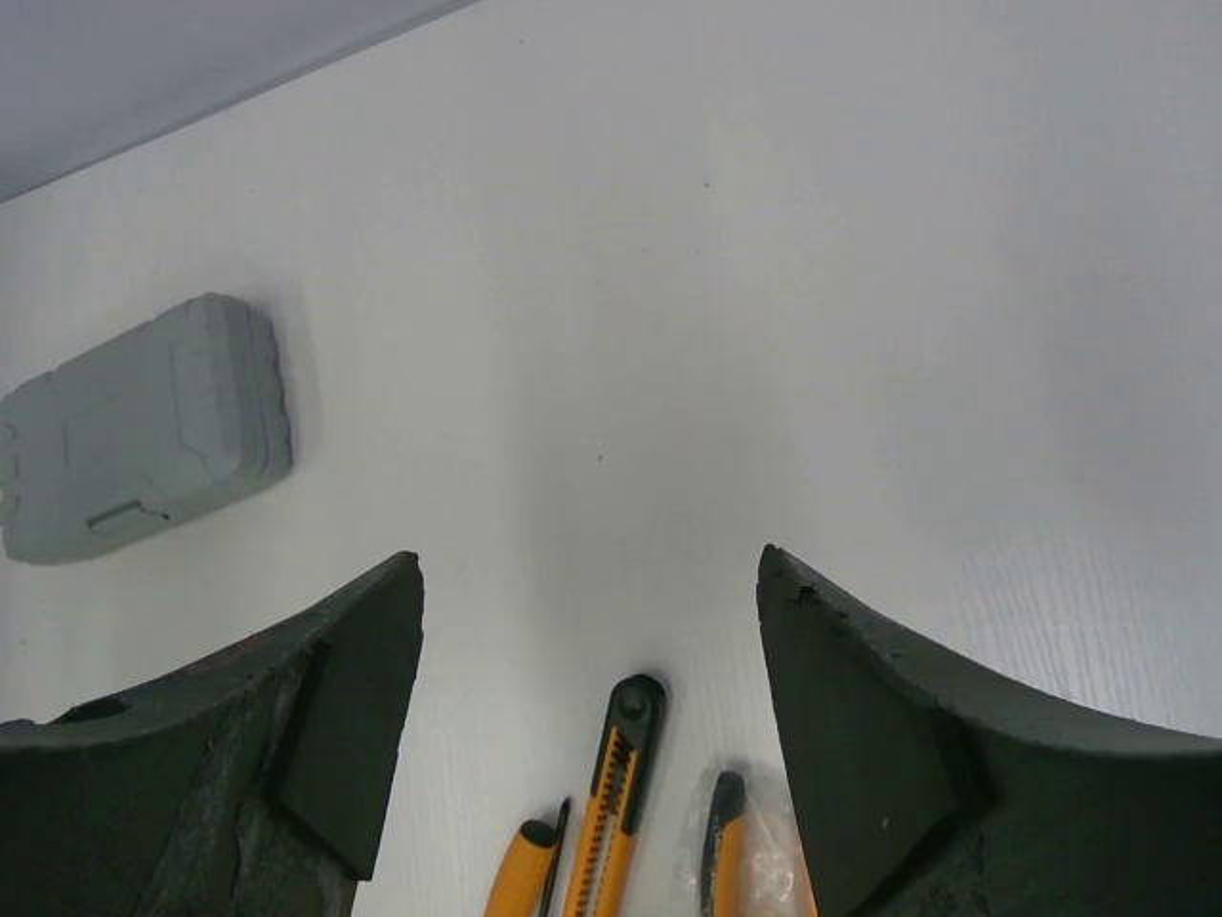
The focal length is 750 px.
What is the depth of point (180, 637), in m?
0.463
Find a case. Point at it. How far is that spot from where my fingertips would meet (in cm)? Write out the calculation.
Where the fingertips would meet: at (592, 566), depth: about 14.9 cm
Case: at (144, 426), depth: about 43.6 cm
Ahead = object depth - fingertip depth = 43.6 - 14.9 = 28.7 cm
Right of the fingertips: about -27.1 cm
Down from the fingertips: about -4.2 cm
Distance = sqrt(ahead^2 + right^2 + down^2) = sqrt(28.7^2 + (-27.1)^2 + (-4.2)^2) = 39.7 cm
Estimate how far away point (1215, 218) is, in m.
0.312
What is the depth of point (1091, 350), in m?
0.319
